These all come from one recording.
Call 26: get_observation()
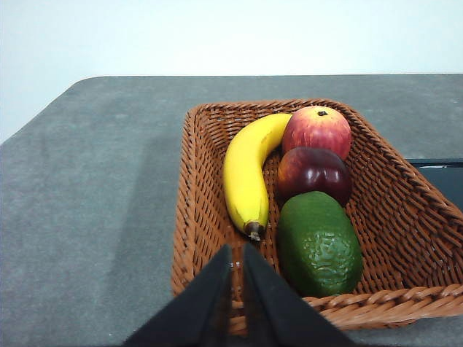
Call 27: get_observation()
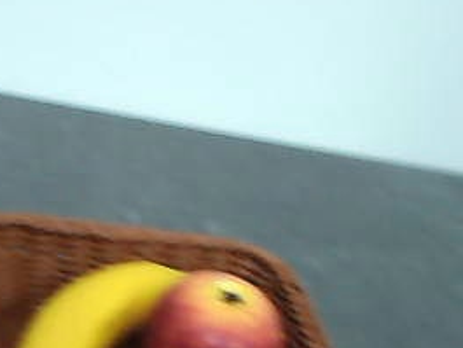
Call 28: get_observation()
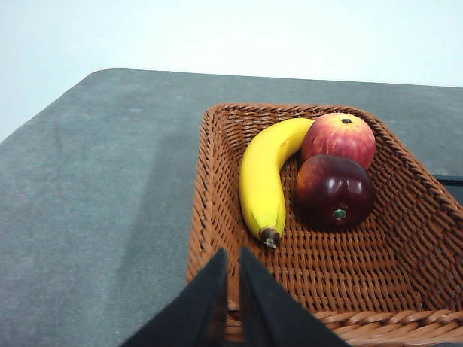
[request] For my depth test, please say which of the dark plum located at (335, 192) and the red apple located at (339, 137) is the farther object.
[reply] The red apple.
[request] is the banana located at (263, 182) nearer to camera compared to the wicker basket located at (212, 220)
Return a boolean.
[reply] False
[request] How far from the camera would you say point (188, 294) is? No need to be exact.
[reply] 9 centimeters.
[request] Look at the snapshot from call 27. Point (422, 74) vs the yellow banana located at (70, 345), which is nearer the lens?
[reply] The yellow banana located at (70, 345).
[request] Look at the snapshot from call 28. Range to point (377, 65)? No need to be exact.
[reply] 68 centimeters.
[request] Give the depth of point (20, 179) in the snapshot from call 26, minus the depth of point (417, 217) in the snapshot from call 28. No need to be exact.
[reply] 10 centimeters.
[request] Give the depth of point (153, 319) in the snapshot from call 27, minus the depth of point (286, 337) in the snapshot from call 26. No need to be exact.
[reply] 32 centimeters.
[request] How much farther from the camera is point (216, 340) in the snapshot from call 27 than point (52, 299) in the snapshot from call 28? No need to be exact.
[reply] 13 centimeters.
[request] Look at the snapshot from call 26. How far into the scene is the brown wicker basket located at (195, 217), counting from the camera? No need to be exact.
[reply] 23 centimeters.
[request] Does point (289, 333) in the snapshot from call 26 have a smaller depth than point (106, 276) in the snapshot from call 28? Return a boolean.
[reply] True
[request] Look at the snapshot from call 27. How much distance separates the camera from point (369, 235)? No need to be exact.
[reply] 66 centimeters.
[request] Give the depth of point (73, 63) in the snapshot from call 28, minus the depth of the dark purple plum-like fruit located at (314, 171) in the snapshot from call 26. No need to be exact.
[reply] 41 centimeters.
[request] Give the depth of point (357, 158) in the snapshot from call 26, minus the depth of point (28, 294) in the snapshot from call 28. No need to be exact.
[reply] 9 centimeters.
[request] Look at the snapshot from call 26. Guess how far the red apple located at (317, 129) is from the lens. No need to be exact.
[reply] 31 centimeters.
